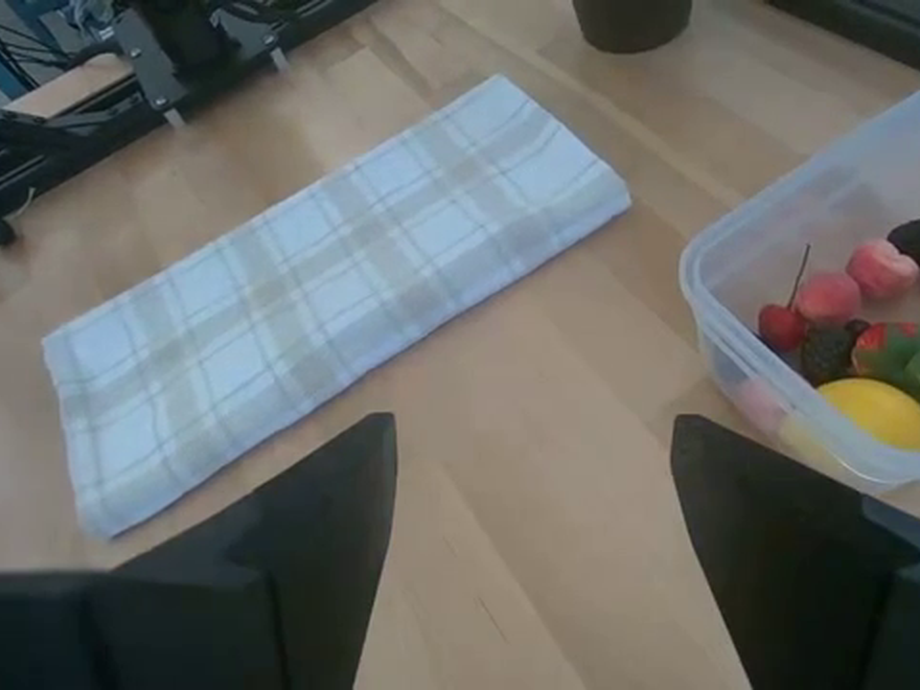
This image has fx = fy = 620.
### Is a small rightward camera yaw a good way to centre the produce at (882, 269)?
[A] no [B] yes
B

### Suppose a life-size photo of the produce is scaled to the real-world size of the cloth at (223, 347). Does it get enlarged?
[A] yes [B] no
A

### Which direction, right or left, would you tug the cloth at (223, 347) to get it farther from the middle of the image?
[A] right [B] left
B

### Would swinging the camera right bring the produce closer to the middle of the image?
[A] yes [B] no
A

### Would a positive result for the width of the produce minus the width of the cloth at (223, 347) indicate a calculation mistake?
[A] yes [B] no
A

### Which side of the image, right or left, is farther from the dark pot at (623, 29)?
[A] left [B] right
A

